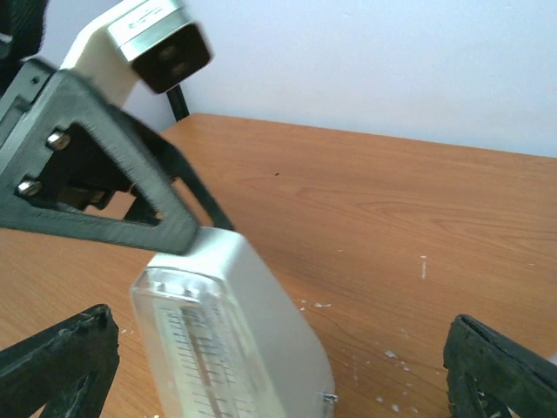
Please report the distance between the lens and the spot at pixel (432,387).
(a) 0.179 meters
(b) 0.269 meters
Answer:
(b)
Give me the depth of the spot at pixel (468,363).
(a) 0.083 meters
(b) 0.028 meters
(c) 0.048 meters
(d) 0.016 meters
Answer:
(a)
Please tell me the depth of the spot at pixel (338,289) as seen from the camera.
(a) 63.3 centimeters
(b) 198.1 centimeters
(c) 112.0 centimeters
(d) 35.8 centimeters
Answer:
(d)
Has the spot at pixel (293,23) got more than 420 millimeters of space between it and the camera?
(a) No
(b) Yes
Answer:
(b)
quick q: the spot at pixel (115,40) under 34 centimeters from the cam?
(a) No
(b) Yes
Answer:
(b)
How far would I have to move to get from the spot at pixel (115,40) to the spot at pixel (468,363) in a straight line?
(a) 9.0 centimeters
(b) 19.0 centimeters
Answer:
(b)
